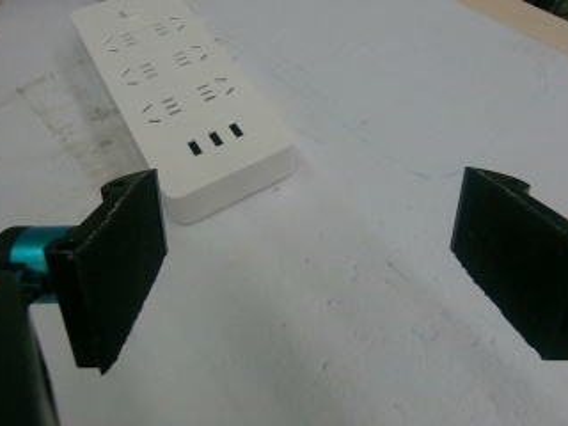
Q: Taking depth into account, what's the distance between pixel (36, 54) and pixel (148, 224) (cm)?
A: Roughly 31.6 cm.
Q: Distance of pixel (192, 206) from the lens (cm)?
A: It's roughly 22.3 cm from the lens.
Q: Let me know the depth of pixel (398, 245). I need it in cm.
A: Roughly 23.0 cm from the viewpoint.
